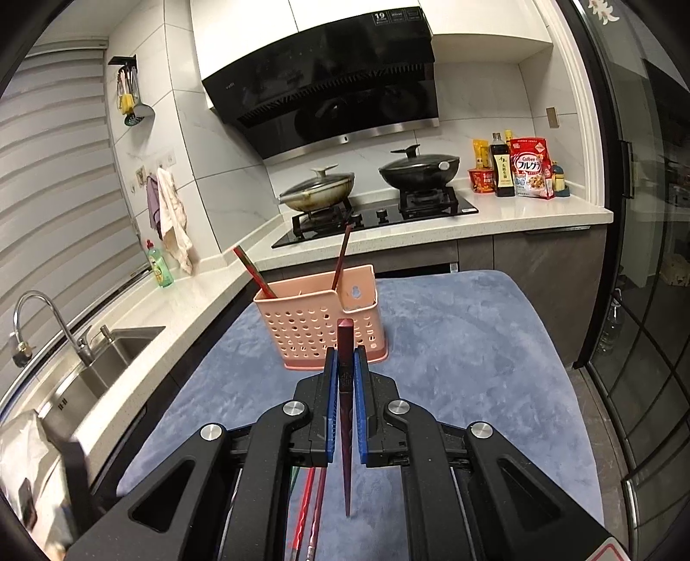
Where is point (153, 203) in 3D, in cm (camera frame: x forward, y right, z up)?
(80.9, -75.9, 34.0)

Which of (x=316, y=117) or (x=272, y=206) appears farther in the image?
(x=272, y=206)

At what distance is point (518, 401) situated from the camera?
11.02 inches

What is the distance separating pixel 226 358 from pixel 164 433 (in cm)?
22.1

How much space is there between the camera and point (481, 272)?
0.59 metres

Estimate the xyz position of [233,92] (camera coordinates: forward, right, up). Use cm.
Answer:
(78.6, -46.0, 80.0)

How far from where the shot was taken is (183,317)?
2.087ft

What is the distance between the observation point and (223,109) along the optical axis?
848 millimetres

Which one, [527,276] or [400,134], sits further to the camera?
[400,134]

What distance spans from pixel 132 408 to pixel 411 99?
1.38 meters

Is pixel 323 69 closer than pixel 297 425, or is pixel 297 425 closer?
pixel 297 425

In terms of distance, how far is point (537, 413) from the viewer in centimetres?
25.2

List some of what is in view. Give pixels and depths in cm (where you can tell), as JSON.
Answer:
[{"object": "pink basket", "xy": [319, 324], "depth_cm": 39.7}, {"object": "dark red chopstick", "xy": [345, 432]}]

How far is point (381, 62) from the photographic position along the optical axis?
700 mm

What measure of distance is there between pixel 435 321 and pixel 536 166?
850 millimetres

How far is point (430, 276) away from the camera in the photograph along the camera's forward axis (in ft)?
2.08

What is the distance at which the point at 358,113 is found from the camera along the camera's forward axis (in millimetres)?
997

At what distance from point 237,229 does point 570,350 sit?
157.1cm
